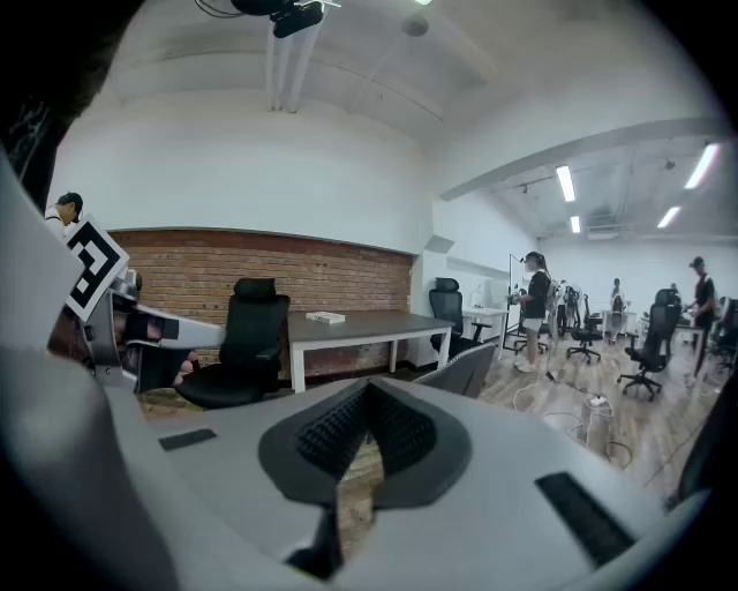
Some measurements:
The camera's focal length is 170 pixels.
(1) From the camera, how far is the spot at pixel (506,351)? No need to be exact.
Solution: 2.5m
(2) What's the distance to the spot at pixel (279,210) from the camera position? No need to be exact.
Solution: 1.3m
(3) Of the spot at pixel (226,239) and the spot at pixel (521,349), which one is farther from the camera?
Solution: the spot at pixel (521,349)
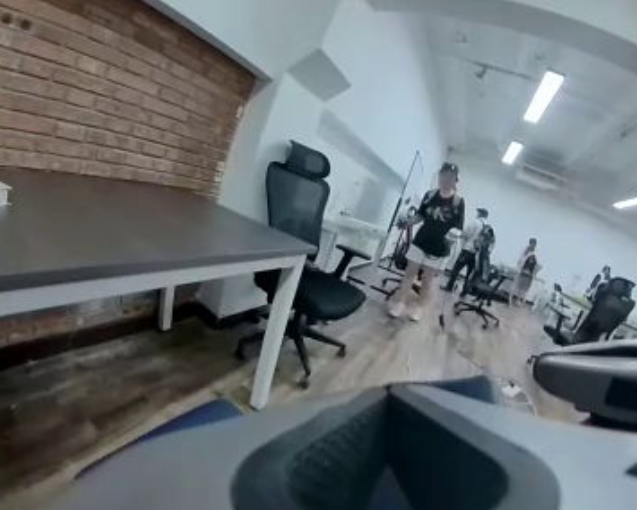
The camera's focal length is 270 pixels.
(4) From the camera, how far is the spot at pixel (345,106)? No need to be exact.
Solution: 1.8m
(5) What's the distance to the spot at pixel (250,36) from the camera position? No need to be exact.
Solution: 1.0m
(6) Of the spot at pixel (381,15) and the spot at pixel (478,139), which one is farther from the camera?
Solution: the spot at pixel (478,139)
